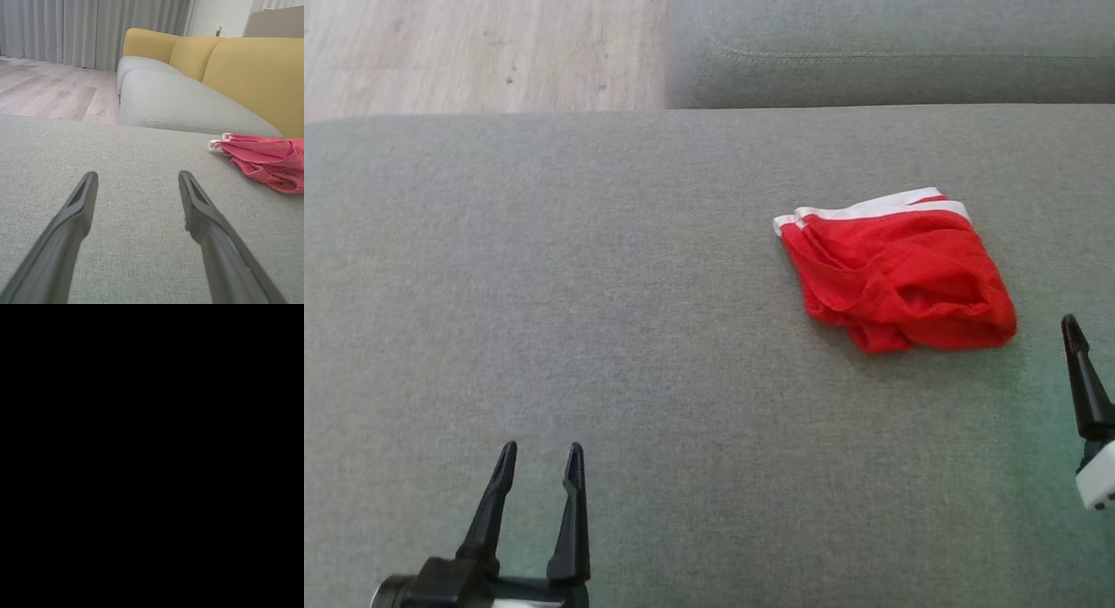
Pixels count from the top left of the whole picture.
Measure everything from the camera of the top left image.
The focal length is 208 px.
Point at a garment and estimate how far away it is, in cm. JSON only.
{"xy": [284, 164], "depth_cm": 27.8}
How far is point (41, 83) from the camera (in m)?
2.127
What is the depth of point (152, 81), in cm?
109.3
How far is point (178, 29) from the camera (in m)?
3.390
